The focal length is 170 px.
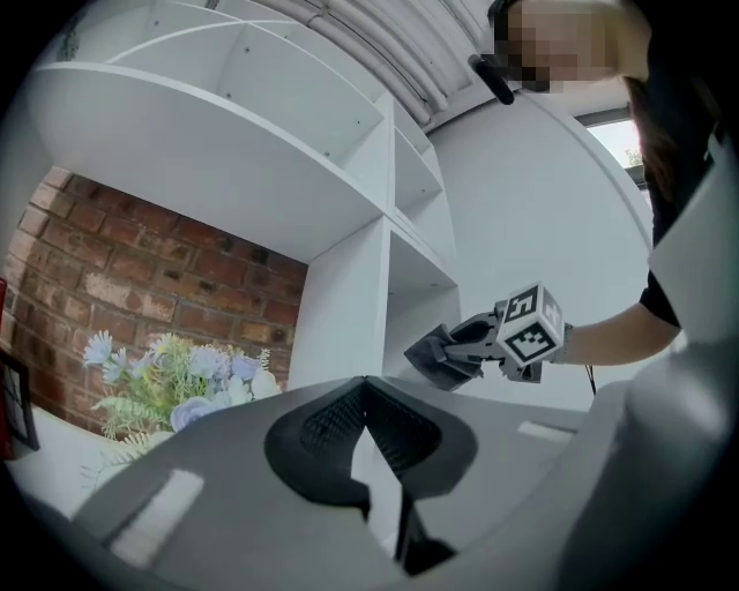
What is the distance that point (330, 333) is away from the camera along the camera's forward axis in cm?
23.7

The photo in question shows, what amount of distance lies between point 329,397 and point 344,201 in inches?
8.28

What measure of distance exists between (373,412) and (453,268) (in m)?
0.39

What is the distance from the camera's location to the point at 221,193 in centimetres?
18.0

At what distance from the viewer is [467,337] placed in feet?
0.99

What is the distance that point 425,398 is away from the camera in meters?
0.07

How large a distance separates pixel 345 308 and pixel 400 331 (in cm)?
28.5

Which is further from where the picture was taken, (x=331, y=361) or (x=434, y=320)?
(x=434, y=320)

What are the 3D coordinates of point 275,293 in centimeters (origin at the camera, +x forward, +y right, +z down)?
(39.2, -22.3, 0.1)

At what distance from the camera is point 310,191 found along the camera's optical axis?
18.9 cm

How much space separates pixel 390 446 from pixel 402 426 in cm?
2.4

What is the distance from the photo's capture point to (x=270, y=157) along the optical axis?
14.2cm

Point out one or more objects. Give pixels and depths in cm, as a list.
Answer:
- cloth [435,357]: 29.5 cm

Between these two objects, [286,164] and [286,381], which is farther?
[286,381]

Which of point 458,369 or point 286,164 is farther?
point 458,369

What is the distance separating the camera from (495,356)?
22.5 cm

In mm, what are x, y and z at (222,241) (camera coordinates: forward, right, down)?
(311, -321, -114)

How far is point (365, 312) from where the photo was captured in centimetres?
19.8
